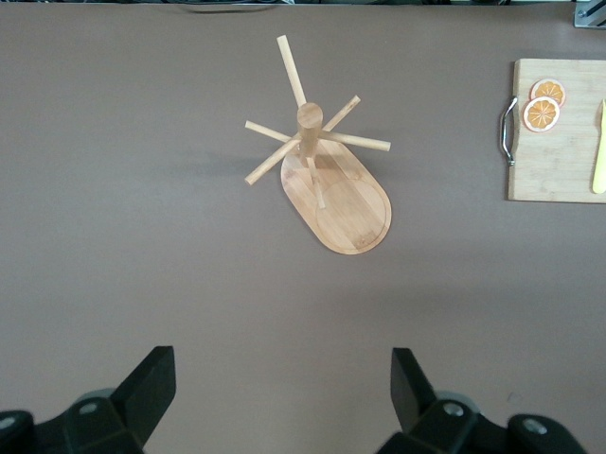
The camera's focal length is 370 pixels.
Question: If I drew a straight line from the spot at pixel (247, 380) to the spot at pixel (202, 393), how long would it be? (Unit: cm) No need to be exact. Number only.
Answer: 8

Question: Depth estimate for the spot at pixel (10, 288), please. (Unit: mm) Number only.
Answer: 630

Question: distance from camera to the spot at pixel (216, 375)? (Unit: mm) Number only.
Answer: 642

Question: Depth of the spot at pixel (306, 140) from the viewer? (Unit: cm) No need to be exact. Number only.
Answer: 38

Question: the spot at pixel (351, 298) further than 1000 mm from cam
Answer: No.

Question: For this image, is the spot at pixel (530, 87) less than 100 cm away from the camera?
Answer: Yes.

